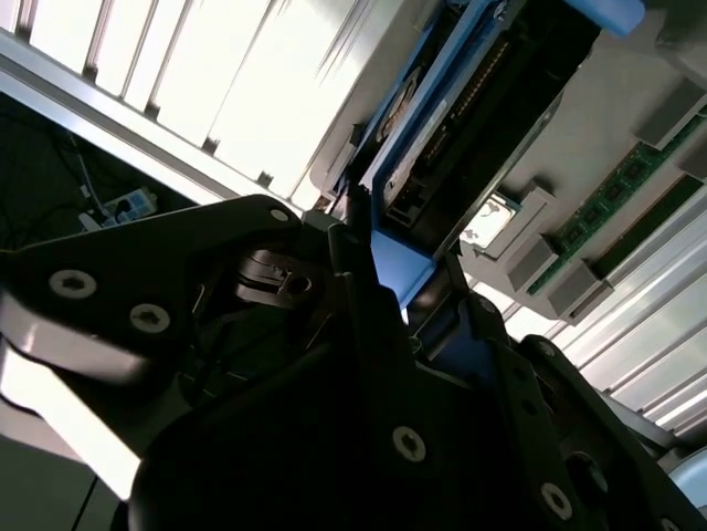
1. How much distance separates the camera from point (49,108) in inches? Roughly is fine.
10 inches
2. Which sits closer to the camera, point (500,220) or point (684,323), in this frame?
point (500,220)
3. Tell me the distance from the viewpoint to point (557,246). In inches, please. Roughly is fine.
11 inches
